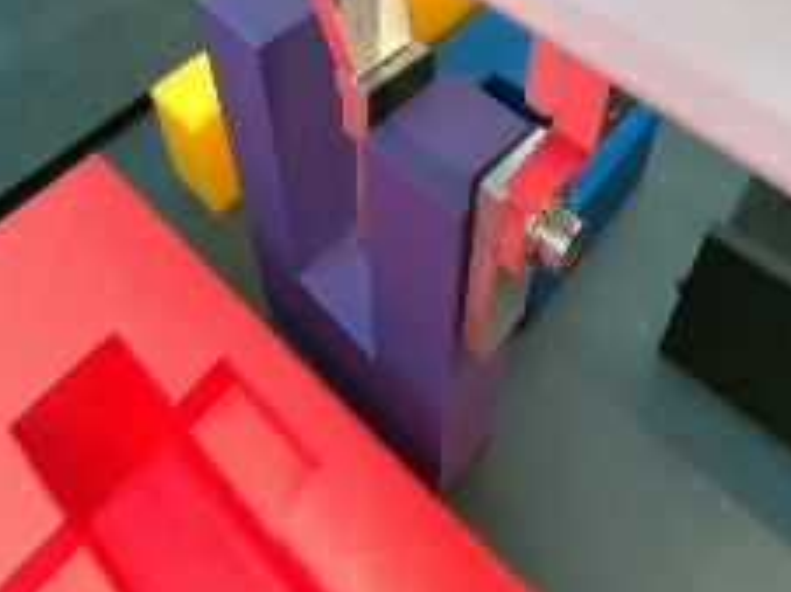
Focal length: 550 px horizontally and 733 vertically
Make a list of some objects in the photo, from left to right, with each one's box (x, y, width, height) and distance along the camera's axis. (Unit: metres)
- yellow block: [150, 53, 88, 161]; 0.242 m
- blue block: [438, 7, 220, 319]; 0.267 m

